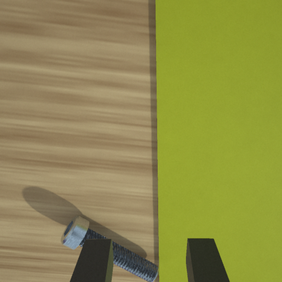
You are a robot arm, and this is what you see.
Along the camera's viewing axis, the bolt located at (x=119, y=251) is 16.0 cm out.
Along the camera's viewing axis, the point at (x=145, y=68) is 12.5 cm out.
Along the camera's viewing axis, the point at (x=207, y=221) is 15.8 cm out.
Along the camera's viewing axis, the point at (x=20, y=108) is 13.5 cm out.
